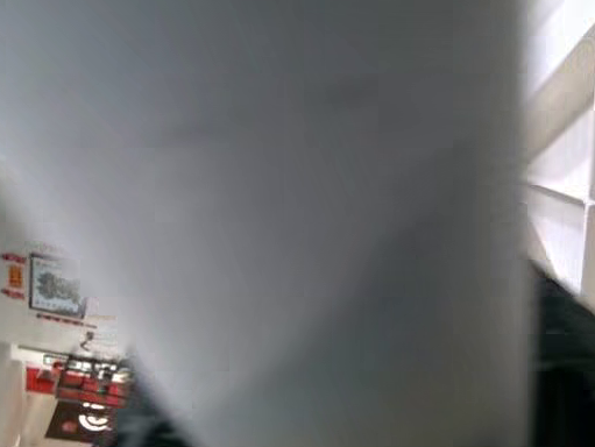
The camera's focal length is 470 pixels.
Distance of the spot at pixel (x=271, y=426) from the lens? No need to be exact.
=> 0.06 meters
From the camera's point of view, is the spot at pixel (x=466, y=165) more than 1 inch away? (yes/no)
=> Yes
